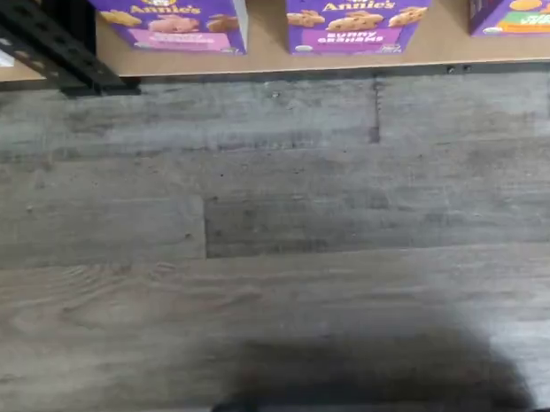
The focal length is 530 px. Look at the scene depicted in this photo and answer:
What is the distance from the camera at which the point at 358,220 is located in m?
0.71

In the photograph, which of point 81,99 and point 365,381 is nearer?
point 365,381

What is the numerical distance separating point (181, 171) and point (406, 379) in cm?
40.6

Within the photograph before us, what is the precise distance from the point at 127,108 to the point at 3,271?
277mm

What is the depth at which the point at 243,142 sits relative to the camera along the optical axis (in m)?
0.73

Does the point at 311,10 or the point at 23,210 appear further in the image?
the point at 23,210

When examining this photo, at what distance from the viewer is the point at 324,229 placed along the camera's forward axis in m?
0.71

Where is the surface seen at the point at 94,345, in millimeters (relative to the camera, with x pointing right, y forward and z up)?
(-242, 718, -187)

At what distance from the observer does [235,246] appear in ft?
2.35

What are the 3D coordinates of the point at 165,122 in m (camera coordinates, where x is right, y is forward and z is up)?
(-0.150, 0.734, 0.113)

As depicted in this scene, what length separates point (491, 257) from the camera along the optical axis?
2.287 feet

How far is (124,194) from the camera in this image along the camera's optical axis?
72.9cm

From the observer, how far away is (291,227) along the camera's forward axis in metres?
0.71

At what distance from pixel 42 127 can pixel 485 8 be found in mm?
582

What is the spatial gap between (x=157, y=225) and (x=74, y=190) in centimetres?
12.3

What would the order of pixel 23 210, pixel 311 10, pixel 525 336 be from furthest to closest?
pixel 23 210 > pixel 525 336 > pixel 311 10

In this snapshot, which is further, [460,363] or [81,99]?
[81,99]

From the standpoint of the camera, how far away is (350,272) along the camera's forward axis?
0.70 m

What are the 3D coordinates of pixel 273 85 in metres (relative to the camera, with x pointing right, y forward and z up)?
(-0.002, 0.729, 0.164)

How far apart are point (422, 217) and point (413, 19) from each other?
0.865ft

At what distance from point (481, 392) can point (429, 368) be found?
0.07m

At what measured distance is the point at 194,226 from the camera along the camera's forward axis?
72.1cm

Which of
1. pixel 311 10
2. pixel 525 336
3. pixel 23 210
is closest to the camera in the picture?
pixel 311 10
